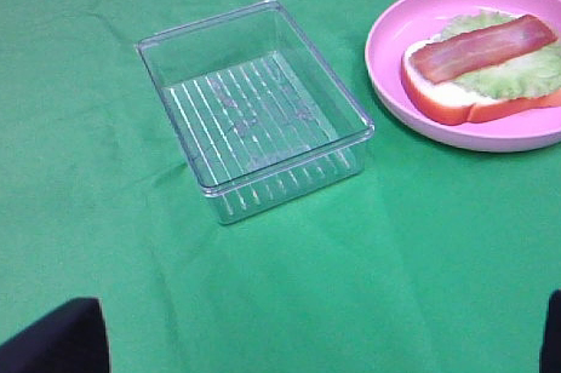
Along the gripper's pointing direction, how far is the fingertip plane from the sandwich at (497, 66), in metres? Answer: About 0.400 metres
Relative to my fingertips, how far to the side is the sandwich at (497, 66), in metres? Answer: Right: 0.152 metres
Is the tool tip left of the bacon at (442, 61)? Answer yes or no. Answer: Yes
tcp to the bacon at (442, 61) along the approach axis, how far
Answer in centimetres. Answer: About 40.2 centimetres
